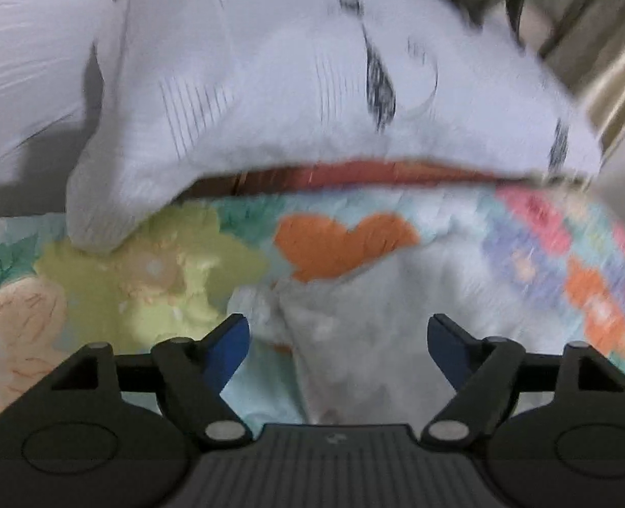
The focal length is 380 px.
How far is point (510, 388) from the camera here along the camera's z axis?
75mm

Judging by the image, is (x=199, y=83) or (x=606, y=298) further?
(x=606, y=298)

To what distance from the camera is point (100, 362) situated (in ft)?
0.27

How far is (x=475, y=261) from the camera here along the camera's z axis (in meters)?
0.26

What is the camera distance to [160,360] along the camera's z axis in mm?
88

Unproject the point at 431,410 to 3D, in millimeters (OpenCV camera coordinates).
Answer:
(59, 80, 175)

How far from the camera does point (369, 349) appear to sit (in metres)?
0.18

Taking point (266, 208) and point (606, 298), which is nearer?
point (266, 208)

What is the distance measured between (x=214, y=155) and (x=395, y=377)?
0.537 feet

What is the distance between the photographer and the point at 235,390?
0.20 metres

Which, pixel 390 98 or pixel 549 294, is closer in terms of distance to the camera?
pixel 390 98

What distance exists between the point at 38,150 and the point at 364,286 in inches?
22.77

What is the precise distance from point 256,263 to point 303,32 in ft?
0.51

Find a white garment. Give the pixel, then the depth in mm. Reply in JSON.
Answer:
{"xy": [371, 324], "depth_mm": 194}

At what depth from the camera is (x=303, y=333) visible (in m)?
0.18

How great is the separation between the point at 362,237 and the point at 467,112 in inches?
5.77

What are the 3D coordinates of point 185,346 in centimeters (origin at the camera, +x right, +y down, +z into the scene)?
(-3.5, 2.6, 9.9)

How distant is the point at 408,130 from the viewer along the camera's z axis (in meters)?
0.28
